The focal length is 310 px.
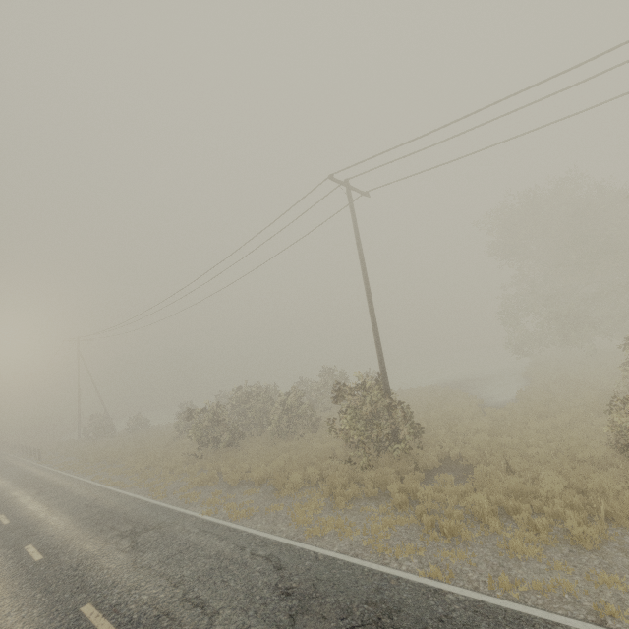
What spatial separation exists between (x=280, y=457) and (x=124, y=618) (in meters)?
8.50

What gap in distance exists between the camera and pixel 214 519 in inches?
395

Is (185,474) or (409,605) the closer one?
(409,605)

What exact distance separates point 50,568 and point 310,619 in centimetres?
803

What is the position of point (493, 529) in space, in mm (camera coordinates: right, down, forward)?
(4090, 4897, 7172)

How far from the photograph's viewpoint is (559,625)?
4.58m

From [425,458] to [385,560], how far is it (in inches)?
221

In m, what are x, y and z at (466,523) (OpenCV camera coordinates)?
(3.71, 5.10, 7.68)

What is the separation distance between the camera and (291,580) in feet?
21.3

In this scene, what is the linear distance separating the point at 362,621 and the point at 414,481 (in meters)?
5.03

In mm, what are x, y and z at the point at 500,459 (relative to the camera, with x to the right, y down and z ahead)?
(6250, 4865, 10555)

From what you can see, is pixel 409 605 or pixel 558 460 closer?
pixel 409 605

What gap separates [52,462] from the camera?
26.1 meters

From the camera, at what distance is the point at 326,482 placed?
1163 centimetres

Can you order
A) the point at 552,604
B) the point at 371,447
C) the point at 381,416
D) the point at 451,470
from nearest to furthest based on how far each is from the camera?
the point at 552,604 < the point at 451,470 < the point at 381,416 < the point at 371,447

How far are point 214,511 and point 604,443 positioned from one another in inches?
519

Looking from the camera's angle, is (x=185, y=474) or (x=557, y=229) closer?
(x=185, y=474)

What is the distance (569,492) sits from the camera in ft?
26.2

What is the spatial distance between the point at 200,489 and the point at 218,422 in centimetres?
496

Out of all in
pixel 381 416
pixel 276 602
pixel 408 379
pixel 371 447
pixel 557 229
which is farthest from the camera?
pixel 408 379

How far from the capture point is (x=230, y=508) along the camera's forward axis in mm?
10977

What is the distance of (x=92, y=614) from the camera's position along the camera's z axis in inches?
254

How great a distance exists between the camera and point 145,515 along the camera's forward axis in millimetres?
11211
